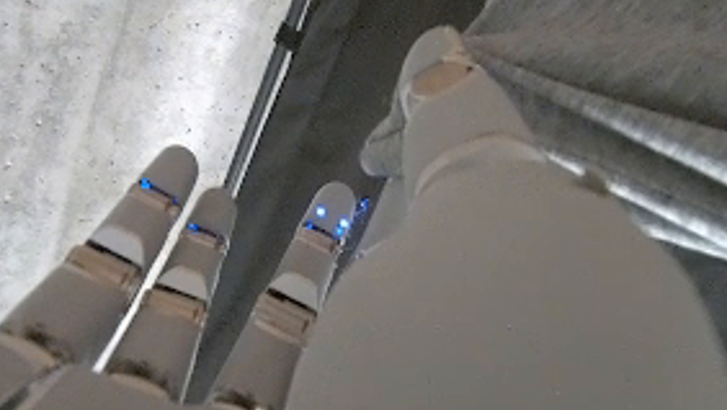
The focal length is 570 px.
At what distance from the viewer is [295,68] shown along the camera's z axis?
0.712 metres

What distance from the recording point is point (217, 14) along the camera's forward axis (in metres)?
0.723

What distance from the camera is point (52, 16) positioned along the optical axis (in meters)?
0.515

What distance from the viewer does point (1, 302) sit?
0.607 meters

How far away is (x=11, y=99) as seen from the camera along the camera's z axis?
513mm

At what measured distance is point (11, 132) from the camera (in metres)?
0.525

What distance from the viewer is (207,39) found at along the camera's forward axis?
728 mm

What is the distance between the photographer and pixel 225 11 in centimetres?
73.8
